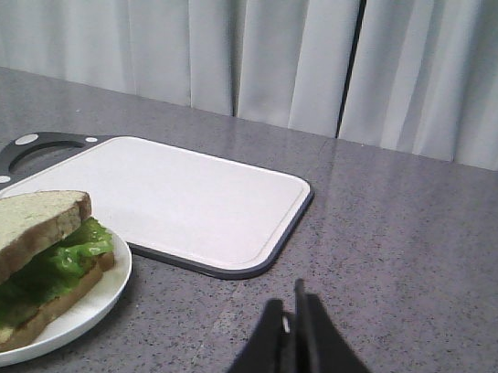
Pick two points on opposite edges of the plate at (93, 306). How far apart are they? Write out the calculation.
Actual size ≈ 12.1 cm
Opposite edges: (27, 360), (129, 249)
Size in pixels = √((129 - 27)² + (360 - 249)²) = 151 px
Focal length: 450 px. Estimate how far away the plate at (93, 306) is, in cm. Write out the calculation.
Depth = focal length · actual size / size in pixels = 450 · 12.1 / 151 = 36.1 cm
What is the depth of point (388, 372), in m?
0.34
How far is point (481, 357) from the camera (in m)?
0.37
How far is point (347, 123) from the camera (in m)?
0.77
